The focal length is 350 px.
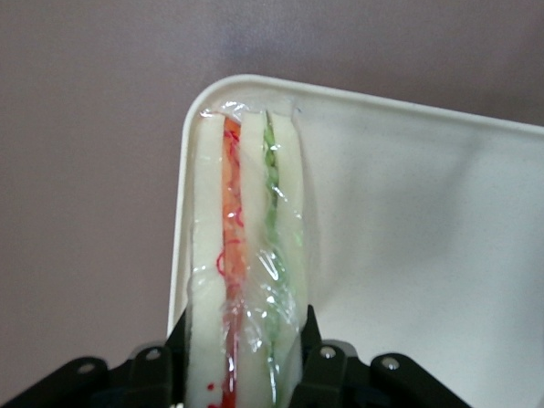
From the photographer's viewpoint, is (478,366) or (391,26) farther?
(478,366)

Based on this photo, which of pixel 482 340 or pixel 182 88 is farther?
pixel 482 340

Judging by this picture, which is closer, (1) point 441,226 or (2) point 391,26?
(2) point 391,26

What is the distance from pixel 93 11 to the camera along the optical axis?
0.176 metres

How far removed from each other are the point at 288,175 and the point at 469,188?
101mm

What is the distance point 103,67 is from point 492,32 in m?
0.195

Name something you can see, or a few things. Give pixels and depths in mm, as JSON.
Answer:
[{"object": "wrapped wedge", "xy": [243, 272], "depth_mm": 128}]

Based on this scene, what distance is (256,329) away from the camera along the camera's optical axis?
121 millimetres

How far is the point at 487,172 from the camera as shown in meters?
0.180

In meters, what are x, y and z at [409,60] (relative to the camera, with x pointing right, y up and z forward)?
(0.067, 0.070, 0.170)

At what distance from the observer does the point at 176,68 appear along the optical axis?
0.182m

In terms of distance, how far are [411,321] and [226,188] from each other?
0.147 metres

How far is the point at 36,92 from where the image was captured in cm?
19.3

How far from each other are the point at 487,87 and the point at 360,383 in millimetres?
153

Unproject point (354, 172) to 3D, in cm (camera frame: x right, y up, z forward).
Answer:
(4.4, 1.7, 18.6)

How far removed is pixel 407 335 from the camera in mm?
215

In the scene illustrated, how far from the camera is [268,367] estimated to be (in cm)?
11.8

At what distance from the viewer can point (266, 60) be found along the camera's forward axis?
176 millimetres
